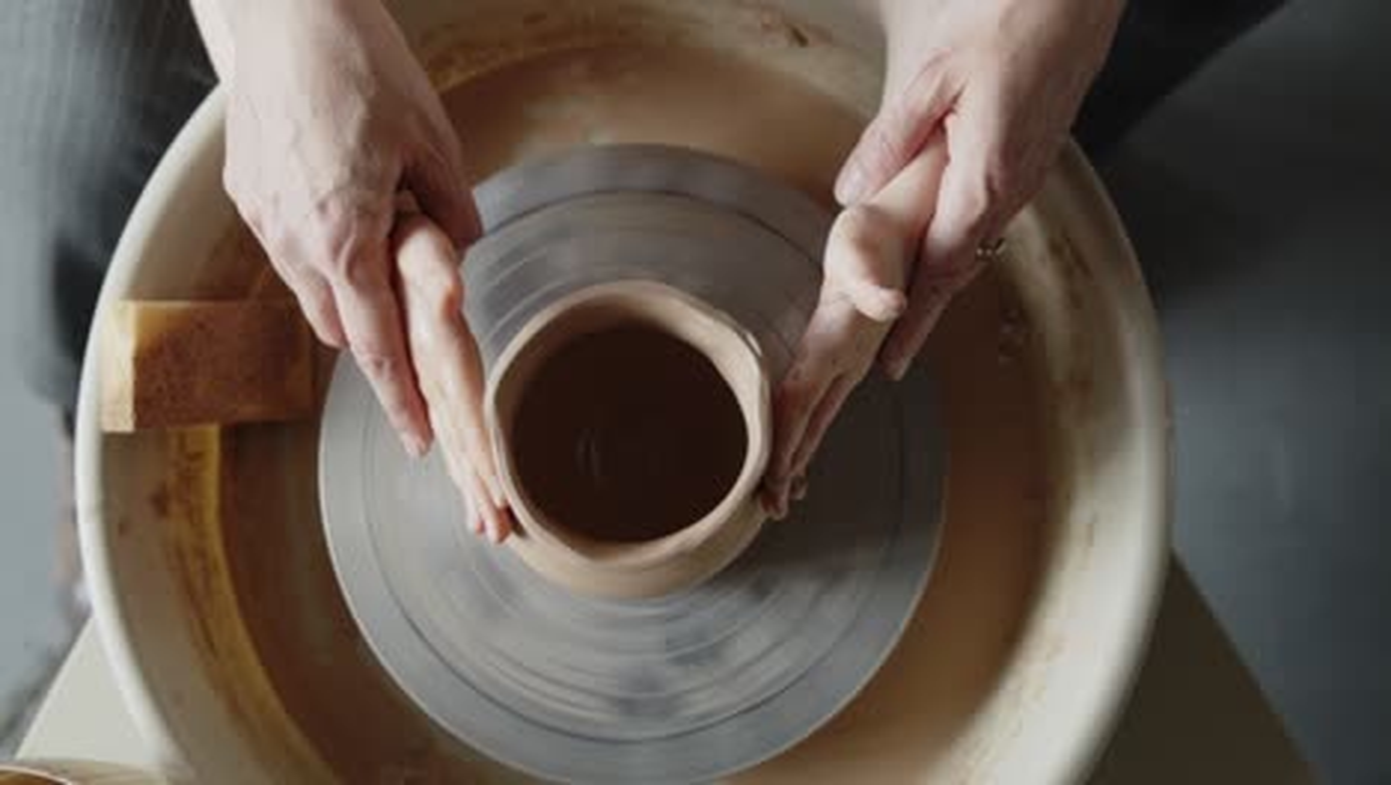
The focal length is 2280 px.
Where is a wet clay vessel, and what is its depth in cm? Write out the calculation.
Pixel: (631, 438)
Edge pixels: (628, 283), (634, 596)
Apparent size = sqrt((634 - 628)**2 + (596 - 283)**2) = 313 px
Real size ~ 13.0 cm
Depth = focal length * real size / apparent size = 2280 * 13.0 / 313 = 94.7 cm
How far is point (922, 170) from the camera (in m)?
0.911
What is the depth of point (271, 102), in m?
0.913
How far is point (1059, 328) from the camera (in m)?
1.033
